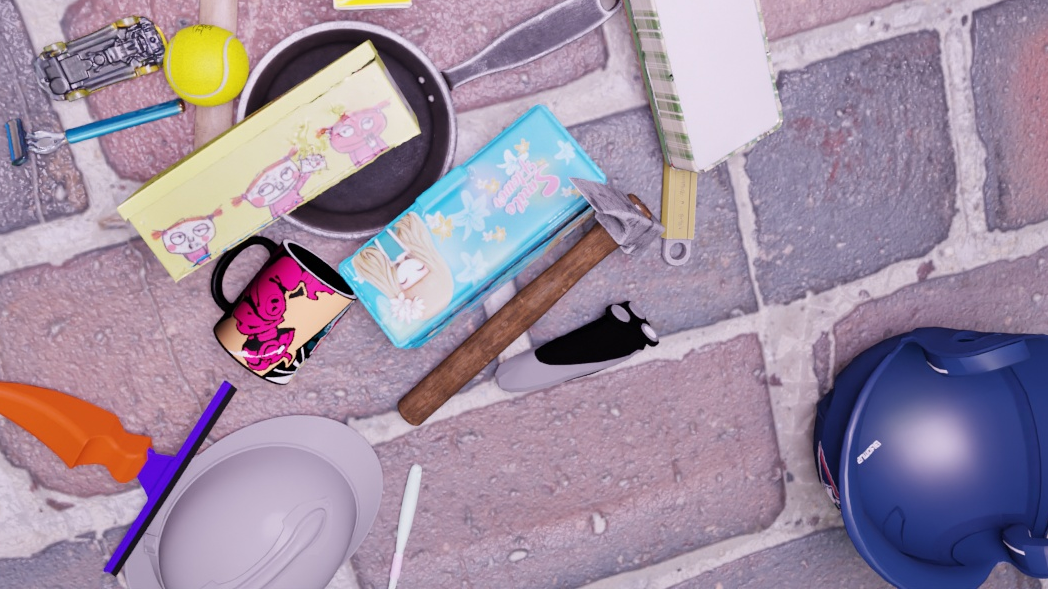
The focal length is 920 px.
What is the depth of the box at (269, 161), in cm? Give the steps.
Edges: (144, 242), (395, 84)
True span ≈ 23.1 cm
Span in the image = sqrt((395 - 144)^2 + (242 - 84)^2) = 297 px
Distance = focal length * true span / span in the image = 920 * 23.1 / 297 = 71.6 cm
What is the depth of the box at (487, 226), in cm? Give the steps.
Edges: (369, 314), (580, 145)
True span ≈ 24.2 cm
Span in the image = sqrt((580 - 369)^2 + (314 - 145)^2) = 270 px
Distance = focal length * true span / span in the image = 920 * 24.2 / 270 = 82.5 cm
